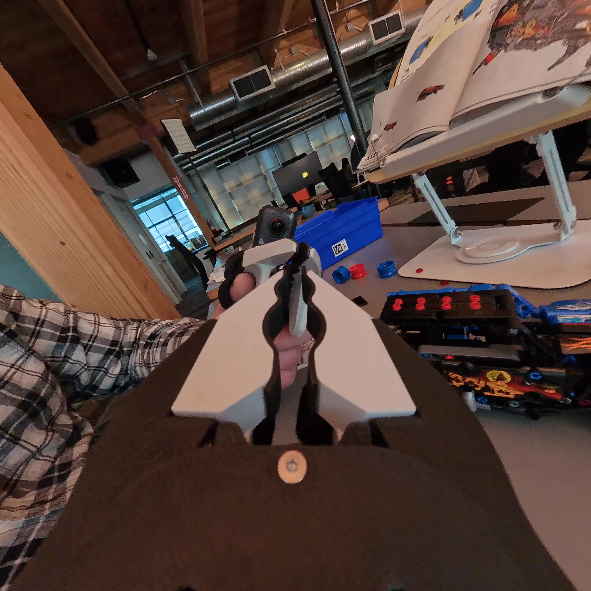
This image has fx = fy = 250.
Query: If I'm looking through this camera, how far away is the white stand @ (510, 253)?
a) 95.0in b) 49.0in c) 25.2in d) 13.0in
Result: d
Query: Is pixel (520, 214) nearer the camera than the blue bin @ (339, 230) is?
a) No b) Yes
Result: b
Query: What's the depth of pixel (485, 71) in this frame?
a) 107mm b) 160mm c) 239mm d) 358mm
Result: c
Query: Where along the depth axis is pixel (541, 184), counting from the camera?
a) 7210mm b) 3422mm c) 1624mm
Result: c
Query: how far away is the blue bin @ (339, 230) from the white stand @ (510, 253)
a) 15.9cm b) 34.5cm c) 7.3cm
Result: b
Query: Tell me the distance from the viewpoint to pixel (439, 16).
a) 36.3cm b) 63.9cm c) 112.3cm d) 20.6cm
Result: a
